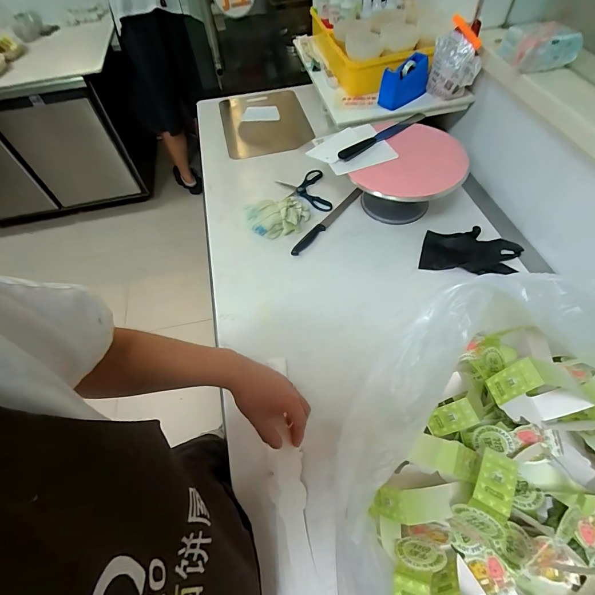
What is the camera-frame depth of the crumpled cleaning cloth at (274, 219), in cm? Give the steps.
Edge pixels: (248, 224), (309, 208)
True size parallel to the image plane ≈ 16.9 cm
Size in the image = sqrt((309 - 248)^2 + (224 - 208)^2) = 63 px
Focal length ≈ 330 px
Depth = focal length * true size / size in the image = 330 * 16.9 / 63 = 88.5 cm
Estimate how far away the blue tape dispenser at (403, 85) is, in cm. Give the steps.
Edge pixels: (377, 98), (428, 68)
True size parallel to the image plane ≈ 16.0 cm
Size in the image = sqrt((428 - 377)^2 + (98 - 68)^2) = 59 px
Depth = focal length * true size / size in the image = 330 * 16.0 / 59 = 89.5 cm
